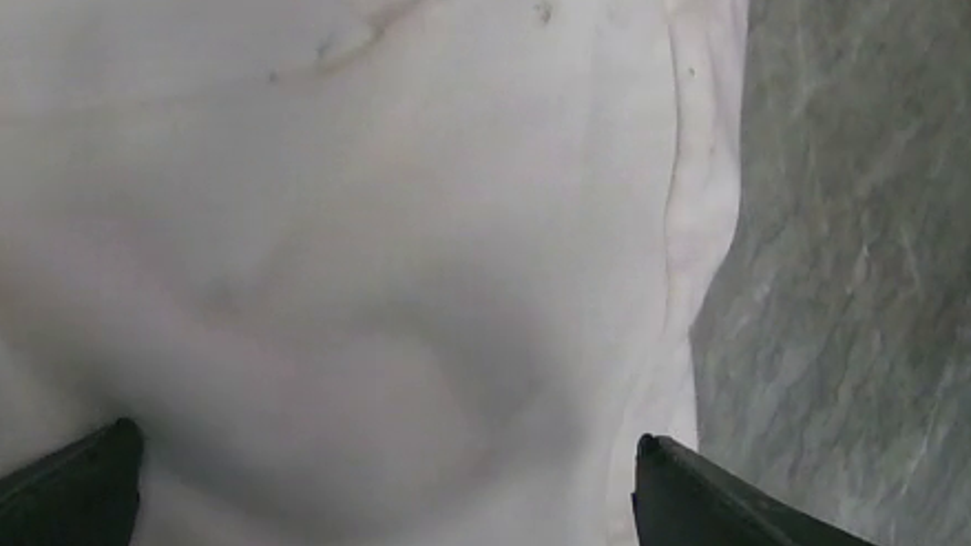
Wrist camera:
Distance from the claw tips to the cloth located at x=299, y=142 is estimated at 60 mm.
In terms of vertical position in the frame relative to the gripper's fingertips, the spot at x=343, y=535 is further down.
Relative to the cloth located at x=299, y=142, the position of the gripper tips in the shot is lower.
